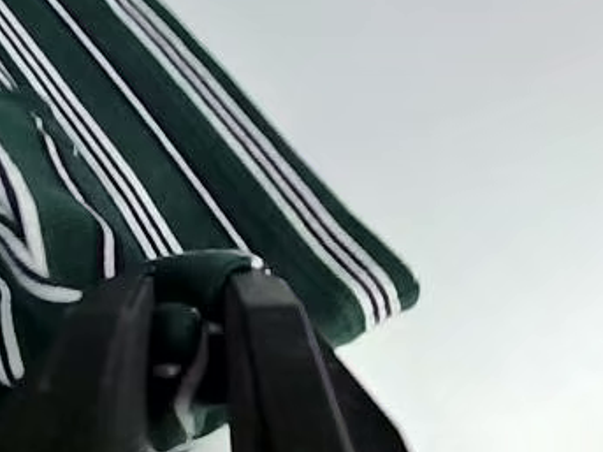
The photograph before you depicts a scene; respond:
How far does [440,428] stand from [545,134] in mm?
93

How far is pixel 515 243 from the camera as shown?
0.165 meters

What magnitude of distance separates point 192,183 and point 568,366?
0.112 metres

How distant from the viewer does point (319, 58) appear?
0.181m

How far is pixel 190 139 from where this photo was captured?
16.7 centimetres

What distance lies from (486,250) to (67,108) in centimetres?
13.6

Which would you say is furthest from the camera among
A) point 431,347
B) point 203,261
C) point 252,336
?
point 431,347

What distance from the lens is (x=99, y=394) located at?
6.1cm

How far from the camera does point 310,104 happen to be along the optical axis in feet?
0.574

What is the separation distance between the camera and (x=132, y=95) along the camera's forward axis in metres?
0.172

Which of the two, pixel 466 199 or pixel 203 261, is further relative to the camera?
pixel 466 199

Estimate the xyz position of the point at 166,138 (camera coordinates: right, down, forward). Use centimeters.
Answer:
(-4.3, -2.8, 16.6)

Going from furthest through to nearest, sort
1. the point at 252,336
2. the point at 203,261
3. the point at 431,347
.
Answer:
the point at 431,347, the point at 203,261, the point at 252,336

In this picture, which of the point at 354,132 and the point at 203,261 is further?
the point at 354,132

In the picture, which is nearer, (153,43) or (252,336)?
(252,336)

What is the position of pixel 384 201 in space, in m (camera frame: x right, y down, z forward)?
(0.024, -0.007, 0.166)

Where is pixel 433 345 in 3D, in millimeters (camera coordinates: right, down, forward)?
(34, 32, 153)

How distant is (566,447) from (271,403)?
11.3 cm

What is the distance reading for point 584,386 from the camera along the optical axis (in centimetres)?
15.3

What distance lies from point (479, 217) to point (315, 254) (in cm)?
5.0

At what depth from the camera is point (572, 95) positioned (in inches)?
7.18

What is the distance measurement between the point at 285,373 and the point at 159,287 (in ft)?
0.120

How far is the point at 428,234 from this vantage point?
0.163 m
